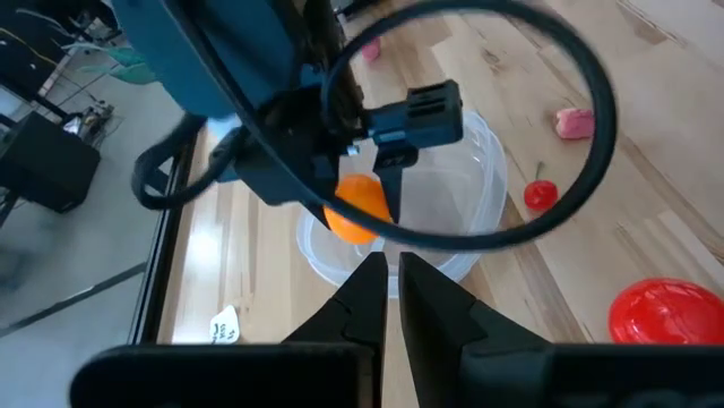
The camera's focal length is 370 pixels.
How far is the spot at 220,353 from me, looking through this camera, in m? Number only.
0.03
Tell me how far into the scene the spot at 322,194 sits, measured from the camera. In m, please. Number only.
0.19
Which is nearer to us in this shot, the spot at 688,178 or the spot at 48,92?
spot at 688,178
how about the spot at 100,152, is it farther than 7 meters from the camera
No.
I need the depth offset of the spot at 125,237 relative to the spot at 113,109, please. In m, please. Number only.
-1.51
